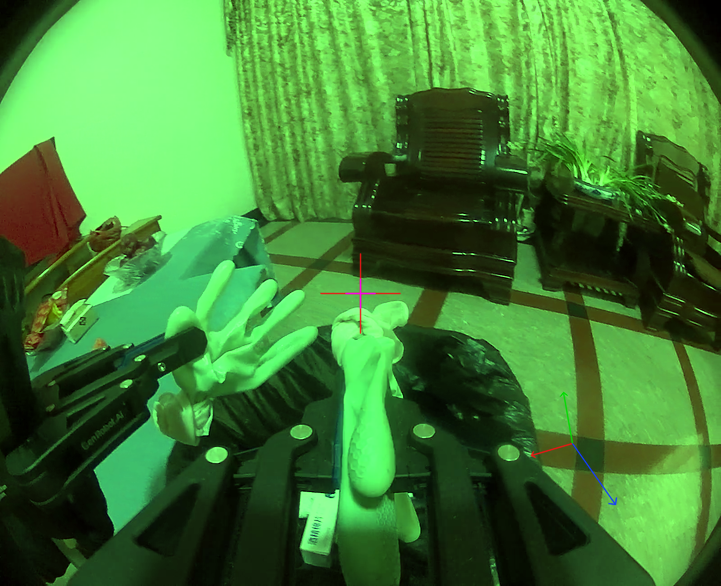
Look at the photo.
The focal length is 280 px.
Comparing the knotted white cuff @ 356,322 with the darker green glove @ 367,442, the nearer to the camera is the darker green glove.
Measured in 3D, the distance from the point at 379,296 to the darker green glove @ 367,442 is 48.2 in.
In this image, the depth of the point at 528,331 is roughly 38.1 in.
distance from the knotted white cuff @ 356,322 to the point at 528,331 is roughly 41.8 in
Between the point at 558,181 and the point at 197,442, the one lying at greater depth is the point at 558,181.
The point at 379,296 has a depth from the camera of 50.9 in.
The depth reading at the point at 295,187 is 86.5 in.
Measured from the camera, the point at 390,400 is 3.9 in away.
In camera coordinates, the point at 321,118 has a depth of 70.7 in.
